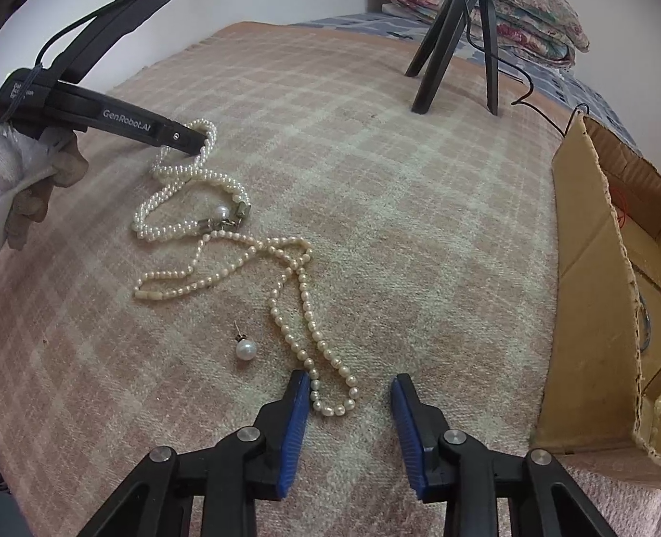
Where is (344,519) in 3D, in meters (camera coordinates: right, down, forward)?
(0.004, 0.093, 0.081)

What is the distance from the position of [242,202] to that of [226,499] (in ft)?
0.465

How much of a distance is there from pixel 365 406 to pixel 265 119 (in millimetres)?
223

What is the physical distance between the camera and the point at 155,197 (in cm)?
16.9

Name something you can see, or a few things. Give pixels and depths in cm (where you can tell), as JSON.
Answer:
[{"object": "single-strand pearl necklace", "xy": [296, 304]}, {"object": "twisted necklace", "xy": [190, 184]}, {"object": "cardboard box", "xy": [585, 304], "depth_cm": 9.6}, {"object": "pearl stud earring", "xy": [246, 351], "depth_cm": 11.7}, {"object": "black tripod", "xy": [455, 40]}]

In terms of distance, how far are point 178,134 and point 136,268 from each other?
0.333 feet

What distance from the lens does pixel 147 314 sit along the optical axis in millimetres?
127

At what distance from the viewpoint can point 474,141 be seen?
0.709ft

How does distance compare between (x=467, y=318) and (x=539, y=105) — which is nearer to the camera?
(x=467, y=318)

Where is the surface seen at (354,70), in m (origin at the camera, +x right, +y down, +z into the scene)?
(0.024, -0.239, 0.297)

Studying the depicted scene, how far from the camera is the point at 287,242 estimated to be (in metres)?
0.147

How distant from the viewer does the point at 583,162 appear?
0.130 m

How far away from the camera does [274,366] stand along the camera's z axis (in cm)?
11.5

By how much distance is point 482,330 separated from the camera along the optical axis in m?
0.123

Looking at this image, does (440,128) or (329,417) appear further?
(440,128)

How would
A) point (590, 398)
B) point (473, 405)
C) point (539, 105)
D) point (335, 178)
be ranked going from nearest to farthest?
point (590, 398), point (473, 405), point (335, 178), point (539, 105)

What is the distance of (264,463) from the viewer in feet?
0.203

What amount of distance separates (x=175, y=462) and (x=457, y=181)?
0.678ft
